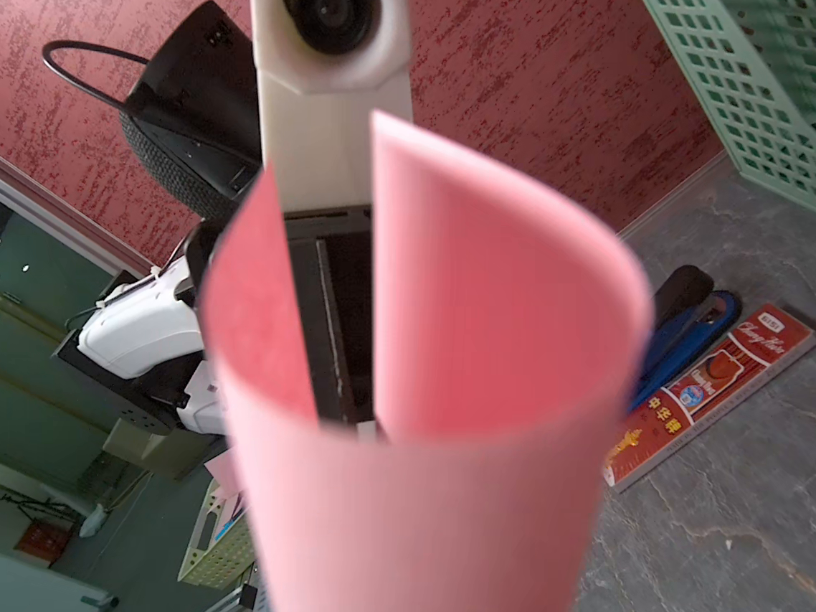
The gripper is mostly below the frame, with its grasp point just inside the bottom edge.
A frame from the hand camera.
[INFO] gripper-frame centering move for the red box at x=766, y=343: 28.4 centimeters right, 10.5 centimeters down
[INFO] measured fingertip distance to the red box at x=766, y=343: 41.1 centimeters
